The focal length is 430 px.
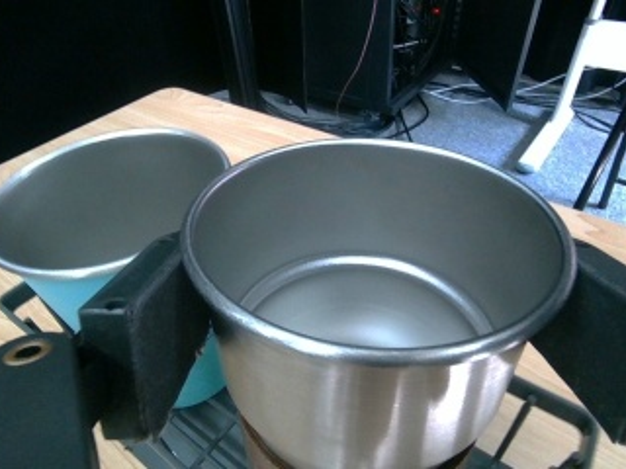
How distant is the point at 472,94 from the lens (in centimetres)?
188.6

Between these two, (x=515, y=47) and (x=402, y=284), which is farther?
(x=515, y=47)

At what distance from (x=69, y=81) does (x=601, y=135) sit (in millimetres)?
1838

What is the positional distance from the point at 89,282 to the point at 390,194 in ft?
0.307

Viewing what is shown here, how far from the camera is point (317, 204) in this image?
127mm

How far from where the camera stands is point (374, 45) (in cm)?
147.9

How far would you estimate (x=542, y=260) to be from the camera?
0.282 ft

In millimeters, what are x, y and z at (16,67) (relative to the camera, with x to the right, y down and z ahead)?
(-768, -435, 1112)

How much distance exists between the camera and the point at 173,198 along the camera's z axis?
192 mm

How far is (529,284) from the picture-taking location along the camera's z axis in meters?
0.090

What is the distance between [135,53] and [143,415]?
1.514 m

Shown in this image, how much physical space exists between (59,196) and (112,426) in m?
0.135

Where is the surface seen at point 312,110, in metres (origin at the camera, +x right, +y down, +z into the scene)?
(-0.002, -0.513, 1.756)

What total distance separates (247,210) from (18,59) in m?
1.325

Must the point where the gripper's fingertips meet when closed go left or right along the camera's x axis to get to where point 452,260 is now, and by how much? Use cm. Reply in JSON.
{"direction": "right", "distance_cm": 2.9}

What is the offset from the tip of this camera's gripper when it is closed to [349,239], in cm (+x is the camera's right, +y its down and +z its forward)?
(0.0, -0.5, 2.4)

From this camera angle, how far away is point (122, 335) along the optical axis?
0.210 feet

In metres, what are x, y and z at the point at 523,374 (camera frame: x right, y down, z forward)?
(0.130, 0.087, 0.259)

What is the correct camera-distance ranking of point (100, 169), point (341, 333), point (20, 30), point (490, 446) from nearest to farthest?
point (341, 333)
point (100, 169)
point (490, 446)
point (20, 30)

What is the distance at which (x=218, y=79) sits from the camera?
1.651 m

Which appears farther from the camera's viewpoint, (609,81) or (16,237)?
(609,81)

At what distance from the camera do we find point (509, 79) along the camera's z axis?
4.887 feet

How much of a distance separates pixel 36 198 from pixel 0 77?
121.4cm

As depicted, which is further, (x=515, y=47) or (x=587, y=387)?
(x=515, y=47)

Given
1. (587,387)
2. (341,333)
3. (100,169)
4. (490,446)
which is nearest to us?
(587,387)

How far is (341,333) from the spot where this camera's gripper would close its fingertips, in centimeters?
2.2

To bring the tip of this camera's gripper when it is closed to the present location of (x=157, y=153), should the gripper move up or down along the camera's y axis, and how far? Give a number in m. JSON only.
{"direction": "up", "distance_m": 0.041}
